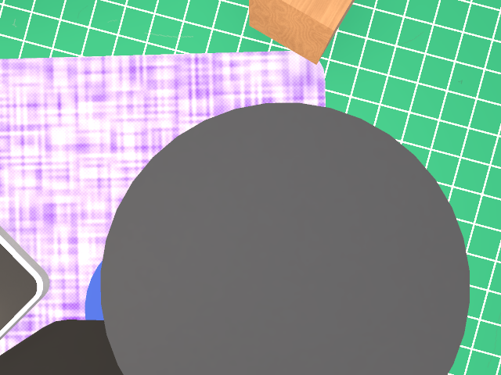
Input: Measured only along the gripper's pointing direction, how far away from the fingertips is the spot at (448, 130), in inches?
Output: 1.0 in
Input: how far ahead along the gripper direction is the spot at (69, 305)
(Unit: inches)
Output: 0.6 in
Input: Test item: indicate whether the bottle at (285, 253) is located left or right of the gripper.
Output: Right
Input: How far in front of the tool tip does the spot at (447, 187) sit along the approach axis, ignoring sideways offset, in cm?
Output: 2.4 cm
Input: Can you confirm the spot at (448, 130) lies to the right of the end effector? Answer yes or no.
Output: Yes
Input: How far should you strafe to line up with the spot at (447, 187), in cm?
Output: Right 12.2 cm
